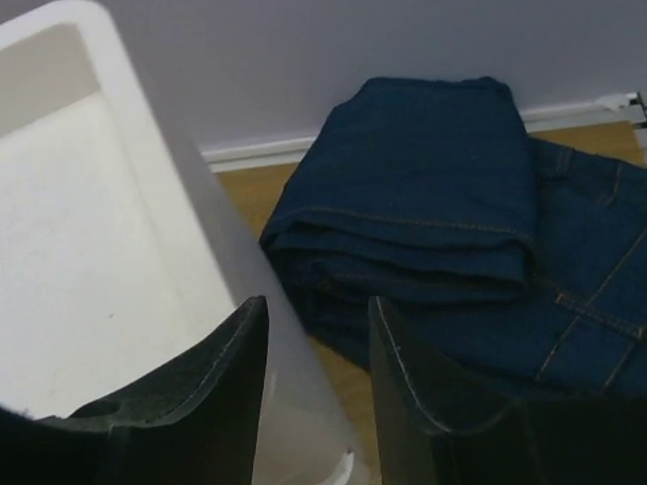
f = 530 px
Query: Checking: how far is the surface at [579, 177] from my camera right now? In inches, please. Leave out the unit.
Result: 16.9
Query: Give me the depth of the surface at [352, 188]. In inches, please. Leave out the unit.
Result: 16.4
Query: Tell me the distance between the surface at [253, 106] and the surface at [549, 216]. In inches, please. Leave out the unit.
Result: 11.4
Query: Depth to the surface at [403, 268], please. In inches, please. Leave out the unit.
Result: 15.3
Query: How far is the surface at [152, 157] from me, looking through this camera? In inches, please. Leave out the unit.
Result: 7.5
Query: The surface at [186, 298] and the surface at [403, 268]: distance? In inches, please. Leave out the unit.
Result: 9.5
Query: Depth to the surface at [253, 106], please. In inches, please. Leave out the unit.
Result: 20.2
